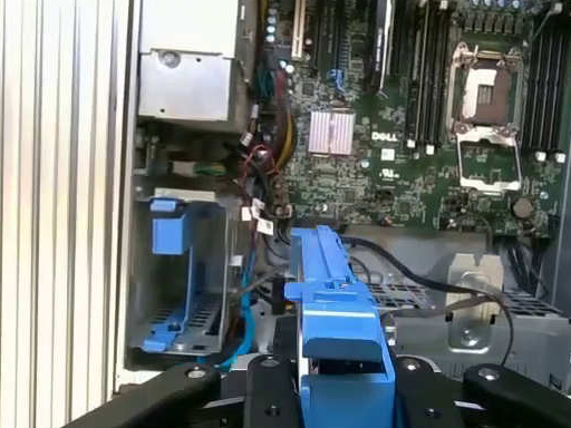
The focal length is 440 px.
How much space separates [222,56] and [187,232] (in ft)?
0.443

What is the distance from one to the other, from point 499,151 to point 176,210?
34.2cm

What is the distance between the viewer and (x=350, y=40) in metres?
0.453

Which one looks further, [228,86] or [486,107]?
[486,107]

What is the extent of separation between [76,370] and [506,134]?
21.57 inches

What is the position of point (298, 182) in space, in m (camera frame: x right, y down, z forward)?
(0.014, -0.034, 0.471)

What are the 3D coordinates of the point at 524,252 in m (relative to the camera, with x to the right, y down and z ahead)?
(0.272, 0.044, 0.497)

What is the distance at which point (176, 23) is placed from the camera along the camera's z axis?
30.7 centimetres

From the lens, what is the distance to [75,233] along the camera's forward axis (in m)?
0.508

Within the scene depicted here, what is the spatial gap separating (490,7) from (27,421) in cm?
69.0

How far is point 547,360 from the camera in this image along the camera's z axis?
39.7 cm

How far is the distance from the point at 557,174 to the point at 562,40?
141mm

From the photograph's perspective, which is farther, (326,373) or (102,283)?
(102,283)

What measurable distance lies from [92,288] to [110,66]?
251 mm

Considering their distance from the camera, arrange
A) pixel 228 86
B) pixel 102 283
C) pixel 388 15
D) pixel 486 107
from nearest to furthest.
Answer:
pixel 228 86, pixel 388 15, pixel 486 107, pixel 102 283

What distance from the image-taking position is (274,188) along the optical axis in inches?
17.93

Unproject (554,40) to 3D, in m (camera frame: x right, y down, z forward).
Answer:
(0.283, -0.182, 0.450)

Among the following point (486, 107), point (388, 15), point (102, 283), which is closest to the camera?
point (388, 15)

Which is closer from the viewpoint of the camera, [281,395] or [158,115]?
[281,395]

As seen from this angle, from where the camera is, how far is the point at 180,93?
0.313m

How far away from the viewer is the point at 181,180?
0.375 meters

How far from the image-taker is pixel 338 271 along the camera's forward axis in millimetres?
158

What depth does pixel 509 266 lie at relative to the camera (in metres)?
0.500
